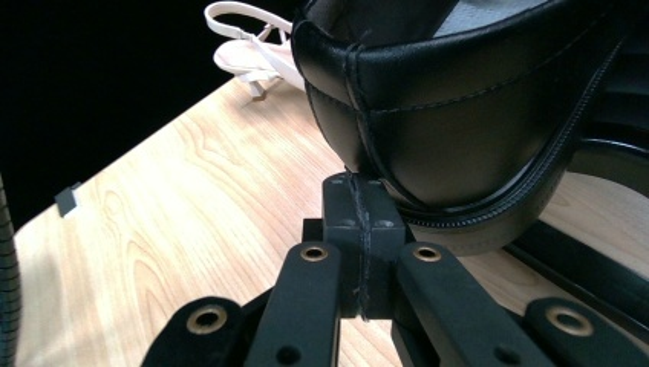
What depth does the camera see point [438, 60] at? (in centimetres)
6.8 centimetres
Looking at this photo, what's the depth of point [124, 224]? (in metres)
0.352 metres
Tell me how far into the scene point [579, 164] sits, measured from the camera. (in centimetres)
14.6 centimetres
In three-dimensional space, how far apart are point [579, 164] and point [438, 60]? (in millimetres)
120 millimetres
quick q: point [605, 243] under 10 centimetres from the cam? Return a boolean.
false
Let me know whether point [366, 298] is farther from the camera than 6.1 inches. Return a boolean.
false
